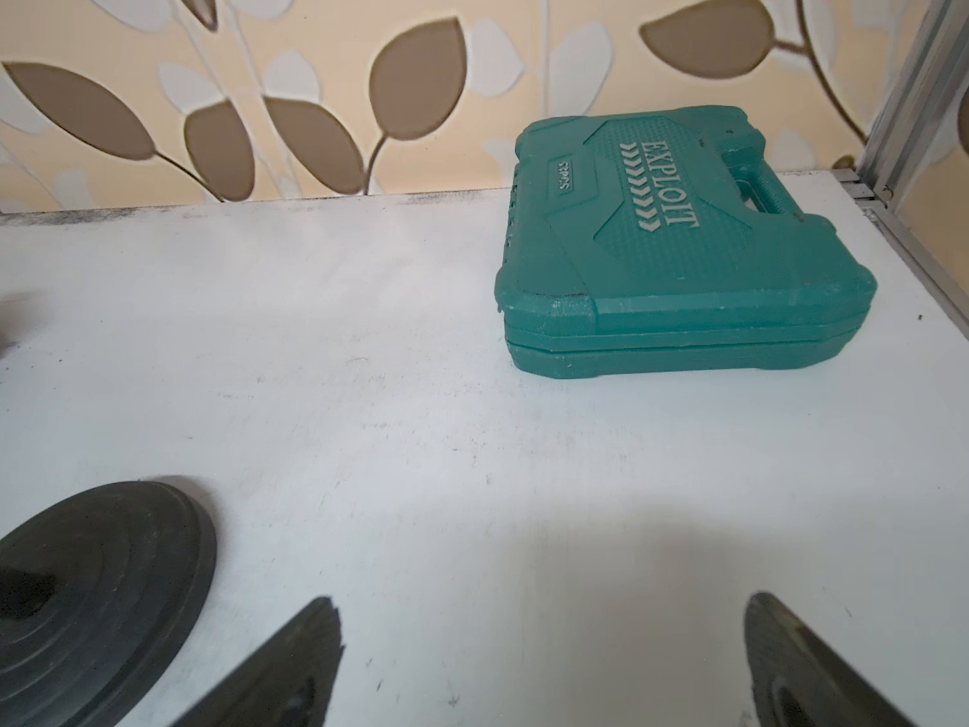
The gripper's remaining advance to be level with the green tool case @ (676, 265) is 16.6 cm.
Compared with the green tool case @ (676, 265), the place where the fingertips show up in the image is lower.
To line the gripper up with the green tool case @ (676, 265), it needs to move 7.3 cm to the right.
